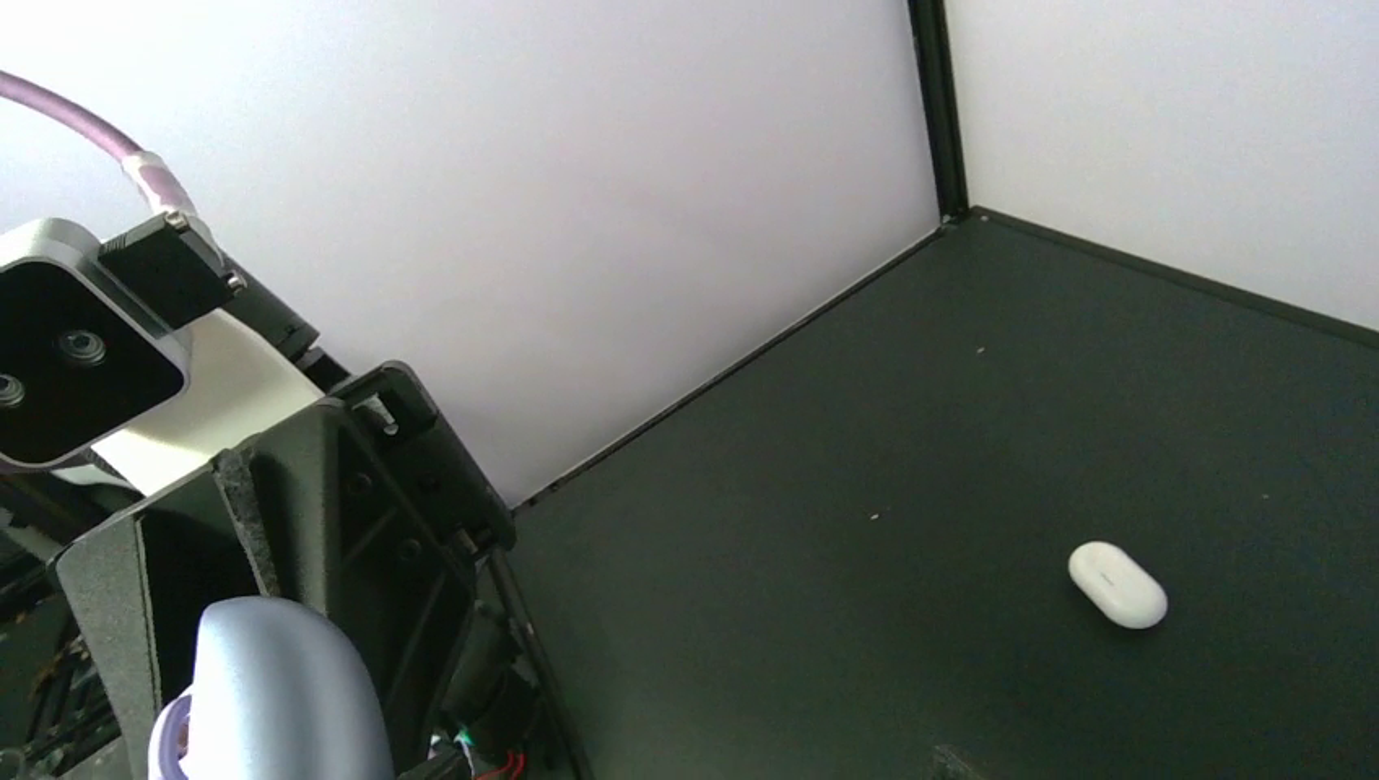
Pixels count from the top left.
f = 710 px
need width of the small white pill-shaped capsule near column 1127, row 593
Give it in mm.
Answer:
about 39 mm
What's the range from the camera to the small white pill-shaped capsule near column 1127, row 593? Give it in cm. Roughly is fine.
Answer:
about 47 cm
